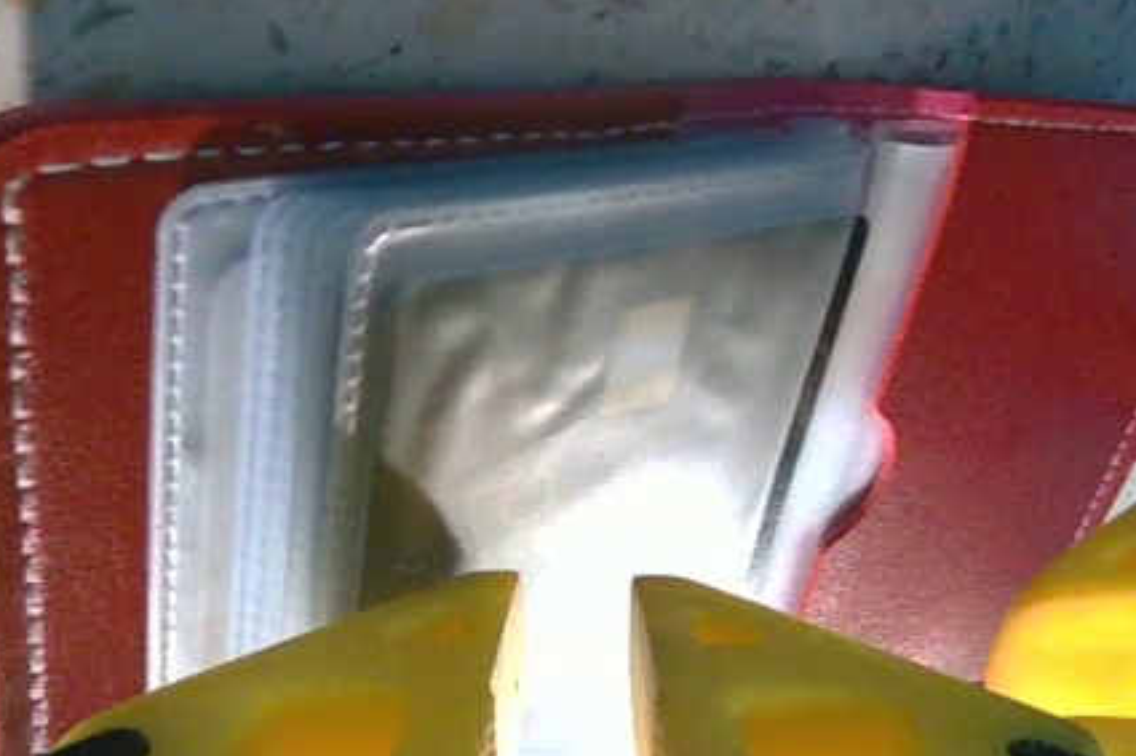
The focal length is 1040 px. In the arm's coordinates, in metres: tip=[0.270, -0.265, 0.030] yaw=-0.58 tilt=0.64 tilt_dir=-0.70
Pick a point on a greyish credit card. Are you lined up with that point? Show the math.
Greyish credit card: pixel (589, 383)
Spot straight below the gripper: (531, 579)
Gap right in the picture ≈ 0.007 m
Gap up in the picture ≈ 0.020 m
Picture right, in the arm's axes = (cos(yaw), sin(yaw)) = (cos(-0.58), sin(-0.58)) = (0.836, -0.548)
Picture up, in the arm's axes = (-sin(yaw), cos(yaw)) = (0.548, 0.836)
Move = gap right × picture right + gap up × picture up = 0.007 × (0.836, -0.548) + 0.020 × (0.548, 0.836) = (0.017, 0.013) m
Target = tip + move = (0.270, -0.265) + (0.017, 0.013) = (0.287, -0.252) m
Distance to move = √(0.017² + 0.013²) = 0.021 m
Lined up (within 0.02 m)? 0.021 ≥ 0.02, so no
